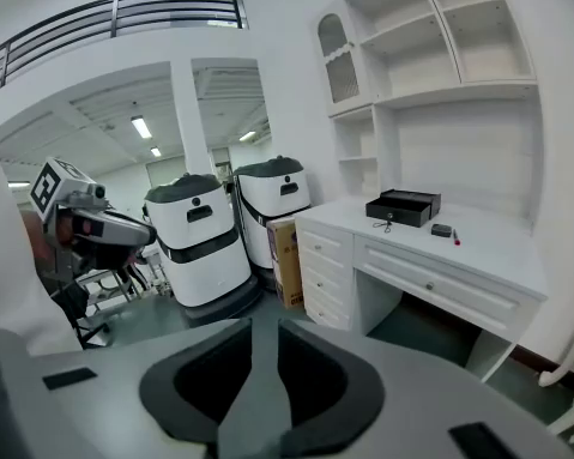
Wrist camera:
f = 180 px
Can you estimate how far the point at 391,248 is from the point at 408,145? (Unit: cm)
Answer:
69.4 cm.
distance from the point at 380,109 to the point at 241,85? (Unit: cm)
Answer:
276.0 cm.
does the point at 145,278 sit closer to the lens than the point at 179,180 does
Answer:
No.
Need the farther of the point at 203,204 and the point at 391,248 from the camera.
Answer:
The point at 203,204.
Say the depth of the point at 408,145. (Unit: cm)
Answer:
85.6 cm.
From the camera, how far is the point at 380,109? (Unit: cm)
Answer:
75.7 cm.
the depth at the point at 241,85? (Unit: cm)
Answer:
248.5 cm.
